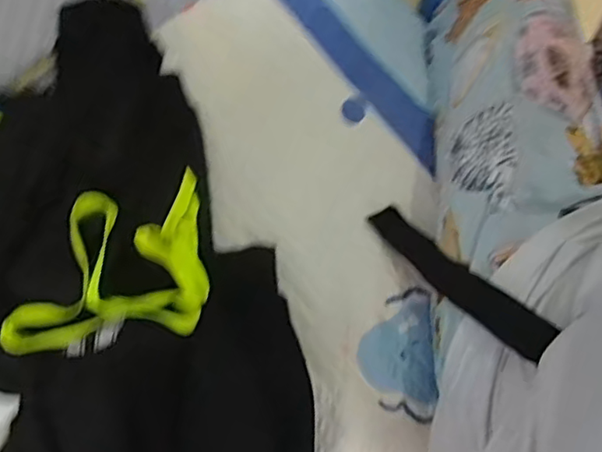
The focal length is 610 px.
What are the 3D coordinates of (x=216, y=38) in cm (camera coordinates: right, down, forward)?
(-9.4, -20.6, 66.8)

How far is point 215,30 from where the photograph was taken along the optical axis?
66.9 centimetres

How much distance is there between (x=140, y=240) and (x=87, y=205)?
2.57 inches

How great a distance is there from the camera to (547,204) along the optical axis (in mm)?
493

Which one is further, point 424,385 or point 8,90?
point 8,90

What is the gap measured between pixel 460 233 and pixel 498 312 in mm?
88

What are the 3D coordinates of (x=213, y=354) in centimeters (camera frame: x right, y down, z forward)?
(-8.8, 13.0, 61.1)

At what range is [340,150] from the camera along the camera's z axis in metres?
0.65

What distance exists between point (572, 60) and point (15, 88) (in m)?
0.56

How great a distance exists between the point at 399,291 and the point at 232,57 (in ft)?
1.02

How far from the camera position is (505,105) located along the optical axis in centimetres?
50.7

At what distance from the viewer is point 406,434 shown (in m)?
0.59

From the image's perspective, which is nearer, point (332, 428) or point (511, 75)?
point (511, 75)

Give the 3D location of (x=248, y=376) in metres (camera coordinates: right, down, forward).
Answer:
(-0.053, 0.152, 0.614)

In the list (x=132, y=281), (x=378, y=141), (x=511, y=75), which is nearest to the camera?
(x=511, y=75)

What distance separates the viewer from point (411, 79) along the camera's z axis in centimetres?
65.9

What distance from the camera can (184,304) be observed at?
1.855 ft

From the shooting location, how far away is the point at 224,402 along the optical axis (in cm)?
60.1

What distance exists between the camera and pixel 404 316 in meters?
0.61

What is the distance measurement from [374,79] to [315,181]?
130mm

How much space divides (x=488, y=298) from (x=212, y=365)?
0.943 feet

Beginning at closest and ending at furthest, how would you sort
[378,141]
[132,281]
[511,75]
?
1. [511,75]
2. [132,281]
3. [378,141]

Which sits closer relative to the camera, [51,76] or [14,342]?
[14,342]
